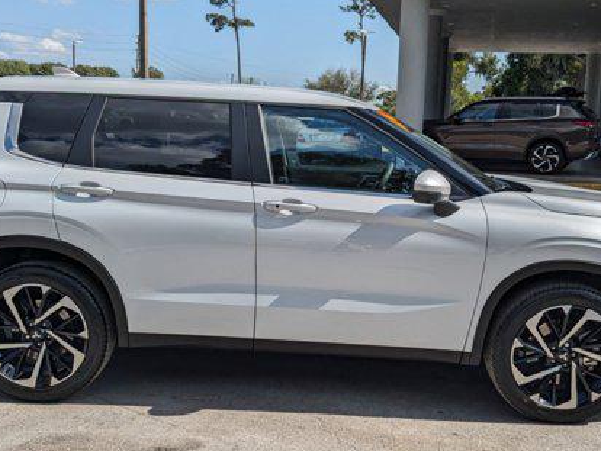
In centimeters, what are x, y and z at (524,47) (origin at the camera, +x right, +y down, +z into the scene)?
(1043, -830, 3539)

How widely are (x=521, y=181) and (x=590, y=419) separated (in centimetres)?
159

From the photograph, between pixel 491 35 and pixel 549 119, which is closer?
pixel 549 119

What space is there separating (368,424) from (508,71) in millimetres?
54914

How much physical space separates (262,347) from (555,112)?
589 inches

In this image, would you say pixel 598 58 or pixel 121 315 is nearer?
pixel 121 315

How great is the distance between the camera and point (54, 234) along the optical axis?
13.6 ft

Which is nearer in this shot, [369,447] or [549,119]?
[369,447]

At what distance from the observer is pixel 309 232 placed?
4054 millimetres

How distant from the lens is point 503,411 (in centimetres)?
436

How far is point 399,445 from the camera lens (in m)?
3.87

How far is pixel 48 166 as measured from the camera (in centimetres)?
426

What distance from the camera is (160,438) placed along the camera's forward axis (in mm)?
3880

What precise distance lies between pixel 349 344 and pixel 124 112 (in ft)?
5.97

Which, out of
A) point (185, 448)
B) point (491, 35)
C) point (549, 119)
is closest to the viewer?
point (185, 448)

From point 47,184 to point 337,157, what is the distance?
1610mm

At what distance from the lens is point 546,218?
4050 mm

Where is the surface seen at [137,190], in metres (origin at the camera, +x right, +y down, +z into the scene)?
(-0.89, -0.19, 4.16)

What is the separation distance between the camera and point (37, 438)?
3846mm

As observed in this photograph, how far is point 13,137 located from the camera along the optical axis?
14.2 feet

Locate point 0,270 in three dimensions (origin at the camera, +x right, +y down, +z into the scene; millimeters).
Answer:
(-1712, 257, 4349)

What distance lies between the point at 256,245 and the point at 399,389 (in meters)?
1.38

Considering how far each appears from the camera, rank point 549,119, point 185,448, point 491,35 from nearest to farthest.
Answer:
point 185,448, point 549,119, point 491,35
